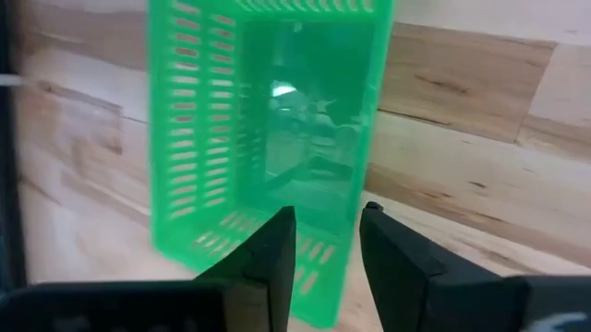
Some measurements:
Operator: Tell me how to nudge the arm so it's aiming right at the green basket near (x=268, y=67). I need it in centimeters. Answer in JSON. Positive means right and down.
Robot: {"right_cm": -3.2, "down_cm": -4.8}
Operator: How far forward of the tool tip is the green basket, along the tool axis in centimeters? Answer in JSON.
Robot: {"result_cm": 9.4}
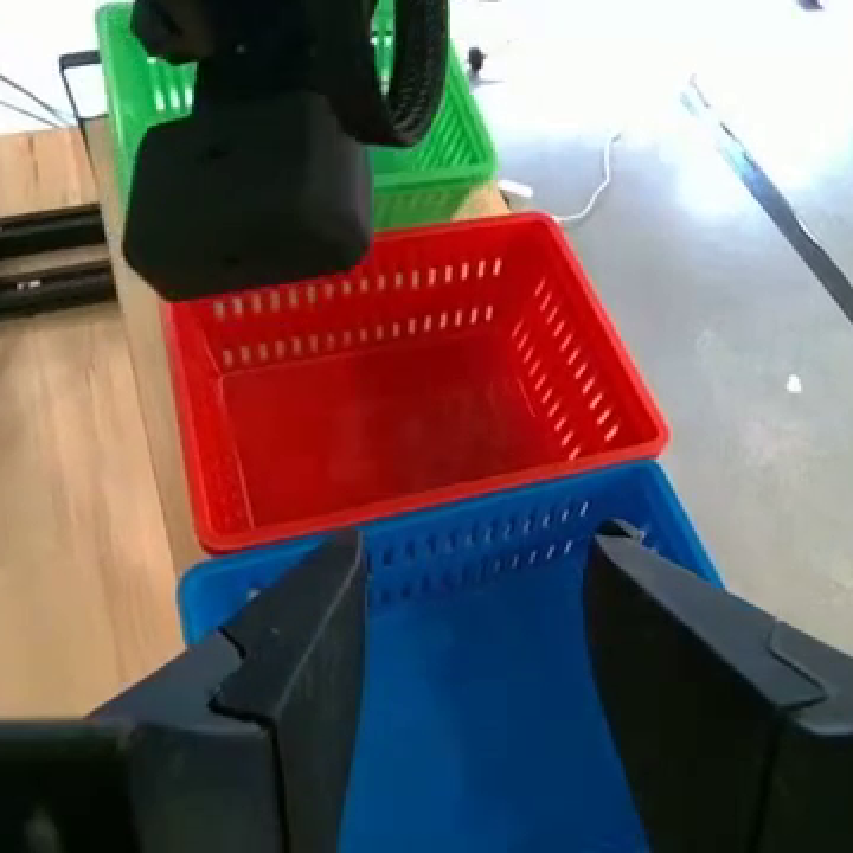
Operator: Tell me how to nudge the arm so it's aiming right at the green basket near (x=427, y=176). I need it in centimeters. Answer in JSON. Count right and down as positive.
Robot: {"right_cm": -0.4, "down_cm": -3.8}
Operator: How far forward of the tool tip is the red basket near (x=401, y=387), along the tool axis in centimeters? Answer in JSON.
Robot: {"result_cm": 23.1}
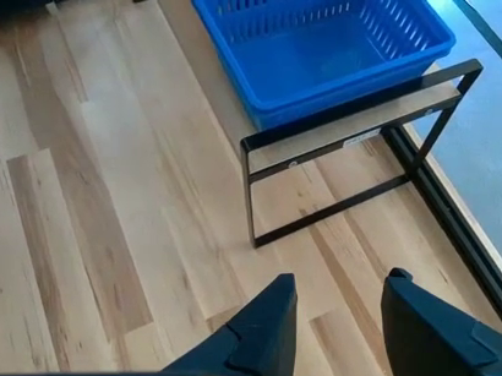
Operator: Tell me how to nudge the arm so it's aiming right at the blue basket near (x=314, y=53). I need it in centimeters. Answer in JSON. Count right and down as positive.
Robot: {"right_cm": -0.5, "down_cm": -7.1}
Operator: How far forward of the tool tip is the blue basket, along the tool axis in centimeters? Answer in JSON.
Robot: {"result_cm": 26.4}
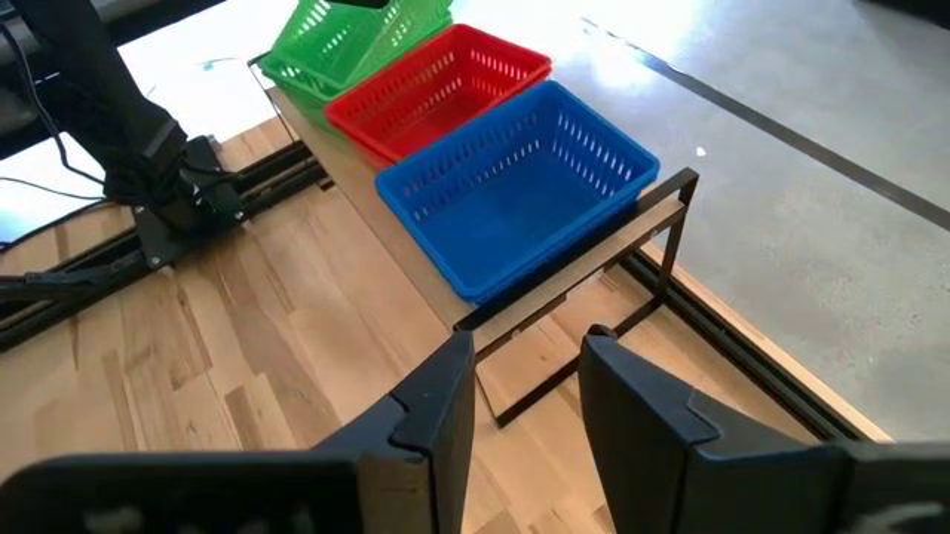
Operator: How far forward of the tool tip is the blue basket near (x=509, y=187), along the tool axis in centimeters? Answer in JSON.
Robot: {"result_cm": 29.4}
